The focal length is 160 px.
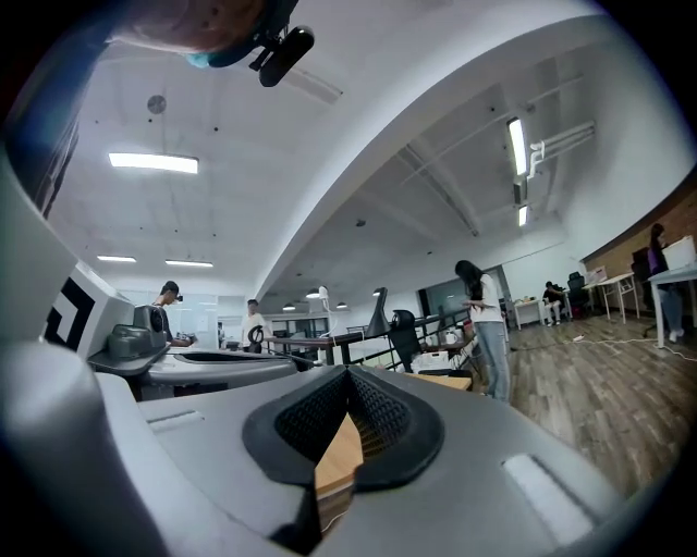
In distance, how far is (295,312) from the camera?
6.00m

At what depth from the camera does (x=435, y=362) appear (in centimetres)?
136.1

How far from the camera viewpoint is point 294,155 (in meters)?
2.07

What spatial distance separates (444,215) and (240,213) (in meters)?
4.96

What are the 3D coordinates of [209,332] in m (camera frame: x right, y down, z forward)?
(-3.894, 1.379, 3.682)

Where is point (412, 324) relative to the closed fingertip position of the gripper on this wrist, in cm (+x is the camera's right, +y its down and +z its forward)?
(64.6, 37.2, 147.9)

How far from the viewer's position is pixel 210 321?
380.1cm

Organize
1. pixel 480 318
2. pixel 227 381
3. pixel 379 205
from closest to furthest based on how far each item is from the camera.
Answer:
pixel 227 381
pixel 480 318
pixel 379 205

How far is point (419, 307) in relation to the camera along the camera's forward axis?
549.0 centimetres

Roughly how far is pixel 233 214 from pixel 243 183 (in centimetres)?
94.9

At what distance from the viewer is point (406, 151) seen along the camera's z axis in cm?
206.8

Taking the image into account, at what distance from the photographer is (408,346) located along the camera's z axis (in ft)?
4.58

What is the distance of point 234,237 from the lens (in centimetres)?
369.4

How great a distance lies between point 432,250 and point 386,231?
2.40 meters

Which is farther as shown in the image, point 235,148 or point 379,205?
point 379,205

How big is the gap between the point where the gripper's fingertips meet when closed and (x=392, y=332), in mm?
1384

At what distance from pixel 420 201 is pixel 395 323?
311.4 cm

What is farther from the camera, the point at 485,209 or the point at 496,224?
the point at 496,224

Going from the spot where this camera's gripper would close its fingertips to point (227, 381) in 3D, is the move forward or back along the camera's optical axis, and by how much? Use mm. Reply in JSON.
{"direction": "back", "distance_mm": 33}

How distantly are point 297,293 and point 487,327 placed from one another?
6.24 metres

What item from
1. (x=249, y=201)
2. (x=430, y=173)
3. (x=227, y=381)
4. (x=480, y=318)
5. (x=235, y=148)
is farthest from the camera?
(x=249, y=201)

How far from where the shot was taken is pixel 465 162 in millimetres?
2223

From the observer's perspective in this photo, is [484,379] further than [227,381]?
Yes

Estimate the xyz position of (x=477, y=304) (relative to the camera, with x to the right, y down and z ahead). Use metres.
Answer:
(1.245, 0.205, 1.357)

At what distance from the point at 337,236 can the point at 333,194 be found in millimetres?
3051

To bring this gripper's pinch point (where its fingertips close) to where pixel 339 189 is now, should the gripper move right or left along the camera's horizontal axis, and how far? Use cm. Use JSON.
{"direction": "left", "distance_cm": 7.5}

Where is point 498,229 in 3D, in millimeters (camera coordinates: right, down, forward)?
(4693, -1707, 4002)
